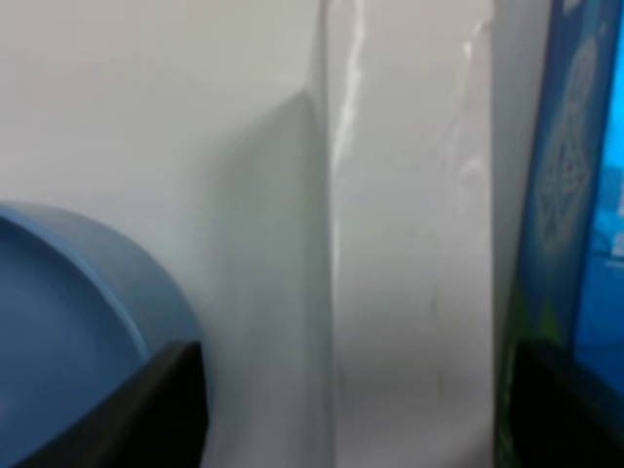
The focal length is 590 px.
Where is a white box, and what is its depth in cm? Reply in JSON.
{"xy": [409, 245], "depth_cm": 9.5}
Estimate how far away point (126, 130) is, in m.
0.173
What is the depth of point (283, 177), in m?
0.171
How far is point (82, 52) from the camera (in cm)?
17.4
